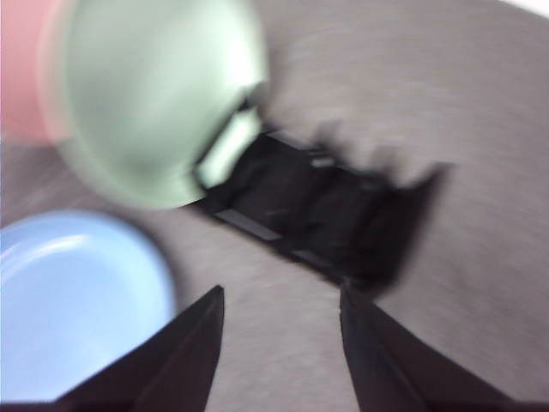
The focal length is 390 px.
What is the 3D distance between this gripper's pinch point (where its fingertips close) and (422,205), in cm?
22.0

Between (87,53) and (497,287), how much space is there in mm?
397

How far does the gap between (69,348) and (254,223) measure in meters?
0.19

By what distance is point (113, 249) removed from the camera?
0.35m

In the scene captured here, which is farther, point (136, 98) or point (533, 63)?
point (533, 63)

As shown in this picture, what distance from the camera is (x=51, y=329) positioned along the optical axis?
0.33m

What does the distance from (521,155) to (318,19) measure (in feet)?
0.94

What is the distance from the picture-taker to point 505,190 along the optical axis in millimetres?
404

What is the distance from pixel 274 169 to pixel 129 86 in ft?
0.50

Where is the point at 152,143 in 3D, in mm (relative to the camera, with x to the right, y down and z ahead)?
(-112, -53, 335)

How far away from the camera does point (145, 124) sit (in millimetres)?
330

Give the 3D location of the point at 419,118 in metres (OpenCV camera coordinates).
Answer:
(0.156, -0.098, 0.436)

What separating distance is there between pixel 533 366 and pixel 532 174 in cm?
19.5

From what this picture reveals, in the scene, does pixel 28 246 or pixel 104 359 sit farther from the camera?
pixel 28 246

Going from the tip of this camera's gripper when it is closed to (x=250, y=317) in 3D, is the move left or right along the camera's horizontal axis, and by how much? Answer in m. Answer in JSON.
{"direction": "left", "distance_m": 0.029}

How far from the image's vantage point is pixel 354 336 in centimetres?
10.1

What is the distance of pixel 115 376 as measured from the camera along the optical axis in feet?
0.24

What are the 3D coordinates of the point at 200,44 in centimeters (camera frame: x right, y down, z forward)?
(-7.4, -14.7, 35.4)

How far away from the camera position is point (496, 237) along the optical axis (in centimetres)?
38.3

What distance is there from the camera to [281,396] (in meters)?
0.32

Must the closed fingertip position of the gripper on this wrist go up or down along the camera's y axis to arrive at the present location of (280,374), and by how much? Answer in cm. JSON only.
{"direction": "down", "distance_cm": 11.3}

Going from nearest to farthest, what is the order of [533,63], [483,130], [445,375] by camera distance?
[445,375], [483,130], [533,63]

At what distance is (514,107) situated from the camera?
1.469 feet

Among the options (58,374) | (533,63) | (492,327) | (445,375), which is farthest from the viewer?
(533,63)

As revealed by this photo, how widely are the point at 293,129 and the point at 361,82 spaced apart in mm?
104

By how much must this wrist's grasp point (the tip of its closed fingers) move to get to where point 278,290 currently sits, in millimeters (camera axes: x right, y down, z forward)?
(-4, 49, 230)

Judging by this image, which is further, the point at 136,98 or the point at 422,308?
the point at 422,308
